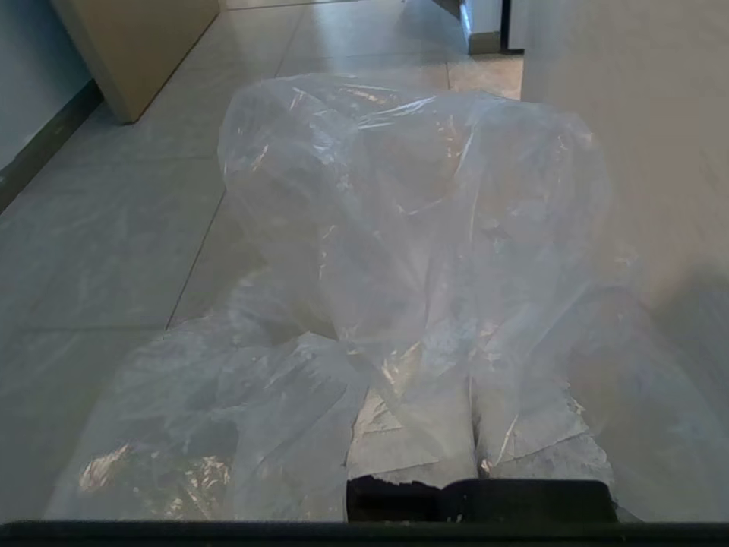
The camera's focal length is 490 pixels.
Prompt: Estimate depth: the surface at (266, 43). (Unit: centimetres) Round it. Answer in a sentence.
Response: Measured from the camera, the surface at (266, 43) is 200cm away.

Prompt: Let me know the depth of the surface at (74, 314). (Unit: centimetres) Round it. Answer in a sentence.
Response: Relative to the camera, the surface at (74, 314) sits at a depth of 108cm.

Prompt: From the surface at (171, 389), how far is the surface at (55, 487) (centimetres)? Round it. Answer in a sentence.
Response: Measured in 3D, the distance from the surface at (171, 389) to the surface at (55, 487) is 22cm.

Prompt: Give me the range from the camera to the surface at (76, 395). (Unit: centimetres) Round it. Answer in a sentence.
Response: The distance from the camera to the surface at (76, 395) comes out to 94cm.

